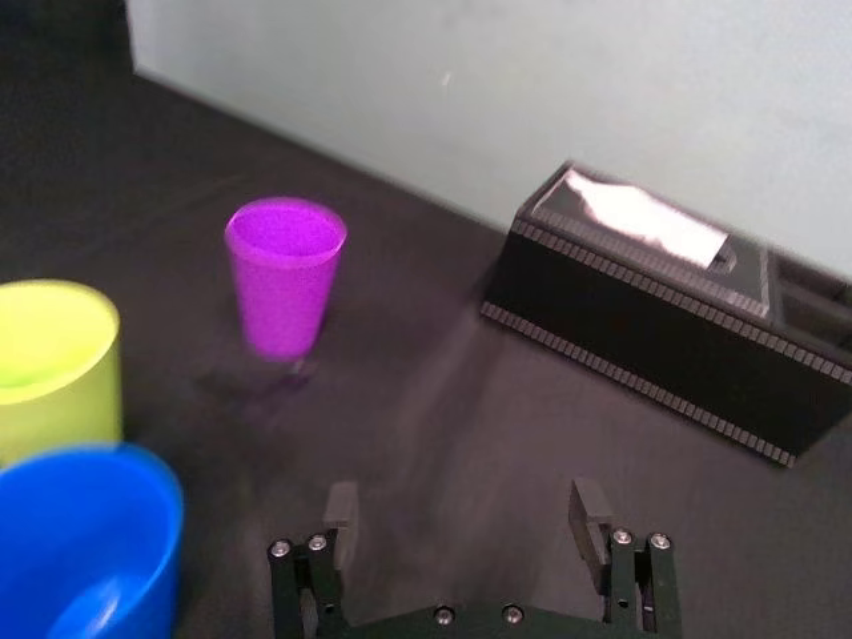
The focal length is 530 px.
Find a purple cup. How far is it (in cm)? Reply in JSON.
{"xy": [285, 240], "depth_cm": 32.9}
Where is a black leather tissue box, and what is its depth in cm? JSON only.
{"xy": [682, 309], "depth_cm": 33.1}
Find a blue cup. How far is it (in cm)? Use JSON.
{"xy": [89, 513], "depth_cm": 18.7}
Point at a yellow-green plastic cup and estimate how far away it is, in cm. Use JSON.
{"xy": [69, 320], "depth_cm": 22.6}
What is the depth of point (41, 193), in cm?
40.4
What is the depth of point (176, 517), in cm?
16.0
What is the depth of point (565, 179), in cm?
40.7
